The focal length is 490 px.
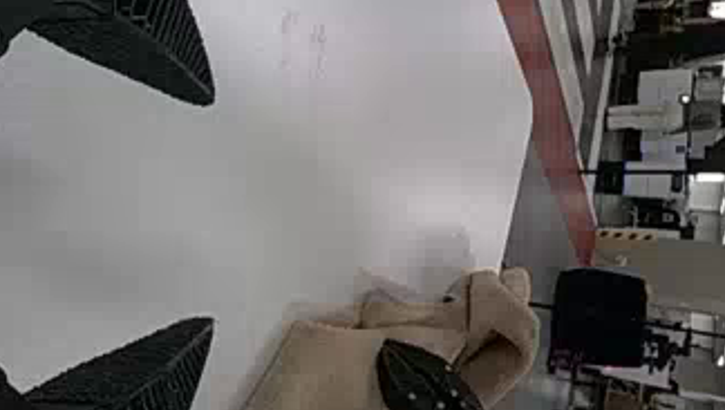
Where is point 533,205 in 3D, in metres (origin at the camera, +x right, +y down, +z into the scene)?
(1.389, 0.000, 3.830)

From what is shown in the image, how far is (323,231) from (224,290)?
0.319 ft

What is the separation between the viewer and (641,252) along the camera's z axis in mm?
5550

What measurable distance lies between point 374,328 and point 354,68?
217 mm

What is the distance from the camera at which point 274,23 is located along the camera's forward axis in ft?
1.05

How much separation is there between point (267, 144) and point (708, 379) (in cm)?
780.6

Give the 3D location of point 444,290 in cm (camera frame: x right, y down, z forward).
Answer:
(9.7, 10.0, 56.6)

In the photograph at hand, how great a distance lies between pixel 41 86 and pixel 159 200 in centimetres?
7.4

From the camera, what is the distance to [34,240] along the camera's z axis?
0.22m

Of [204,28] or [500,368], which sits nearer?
[204,28]

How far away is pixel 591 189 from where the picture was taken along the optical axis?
5.84 metres

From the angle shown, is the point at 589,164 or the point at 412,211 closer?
the point at 412,211

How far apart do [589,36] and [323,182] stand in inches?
226.16

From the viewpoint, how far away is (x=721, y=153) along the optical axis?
412.6cm

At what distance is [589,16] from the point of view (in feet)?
16.78

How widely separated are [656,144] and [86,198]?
8.98 m

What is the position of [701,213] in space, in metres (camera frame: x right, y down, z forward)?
(5.242, 0.137, 7.066)

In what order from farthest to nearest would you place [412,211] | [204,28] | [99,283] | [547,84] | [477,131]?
[547,84] > [477,131] > [412,211] > [204,28] > [99,283]

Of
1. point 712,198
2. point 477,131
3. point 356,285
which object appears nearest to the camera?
point 356,285

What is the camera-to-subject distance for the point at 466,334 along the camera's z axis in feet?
1.57

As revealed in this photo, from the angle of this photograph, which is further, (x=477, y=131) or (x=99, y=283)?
(x=477, y=131)

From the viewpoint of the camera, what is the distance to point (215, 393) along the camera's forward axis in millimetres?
303

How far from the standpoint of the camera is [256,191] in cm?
31.9
